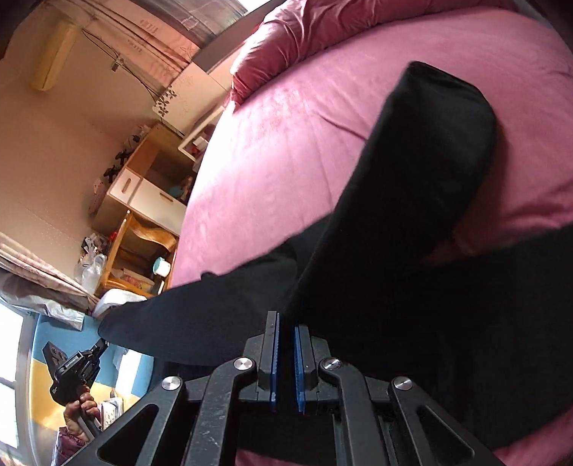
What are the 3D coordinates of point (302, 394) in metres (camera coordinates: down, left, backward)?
(0.051, -0.005, -0.062)

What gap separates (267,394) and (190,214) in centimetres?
59.4

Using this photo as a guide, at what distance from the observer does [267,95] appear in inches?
28.96

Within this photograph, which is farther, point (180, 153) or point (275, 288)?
point (180, 153)

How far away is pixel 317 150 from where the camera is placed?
0.362m

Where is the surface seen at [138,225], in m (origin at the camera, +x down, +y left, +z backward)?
(-0.063, 0.911, -1.235)

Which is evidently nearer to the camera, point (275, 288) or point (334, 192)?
point (275, 288)

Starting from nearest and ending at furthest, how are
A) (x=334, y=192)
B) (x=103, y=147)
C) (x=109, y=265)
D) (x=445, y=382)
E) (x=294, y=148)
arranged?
(x=445, y=382), (x=334, y=192), (x=294, y=148), (x=109, y=265), (x=103, y=147)

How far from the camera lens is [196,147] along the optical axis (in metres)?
1.649

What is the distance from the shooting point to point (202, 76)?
133.5 centimetres

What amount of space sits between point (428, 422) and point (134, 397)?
3.363 feet

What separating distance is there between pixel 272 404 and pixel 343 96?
50.3 cm

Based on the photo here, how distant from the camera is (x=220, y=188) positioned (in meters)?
0.528

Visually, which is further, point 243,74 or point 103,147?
point 103,147

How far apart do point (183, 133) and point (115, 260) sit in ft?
3.796

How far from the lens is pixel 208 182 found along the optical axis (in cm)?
61.5

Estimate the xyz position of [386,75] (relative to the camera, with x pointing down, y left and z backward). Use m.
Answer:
(-0.331, -0.204, -0.366)

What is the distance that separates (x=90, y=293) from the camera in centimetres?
88.9

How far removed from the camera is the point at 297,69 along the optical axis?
0.720m

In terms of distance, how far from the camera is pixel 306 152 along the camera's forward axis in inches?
14.87

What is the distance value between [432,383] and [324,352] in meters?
0.104

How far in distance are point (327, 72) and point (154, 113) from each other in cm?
177.2

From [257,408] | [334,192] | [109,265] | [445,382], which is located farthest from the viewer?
[109,265]
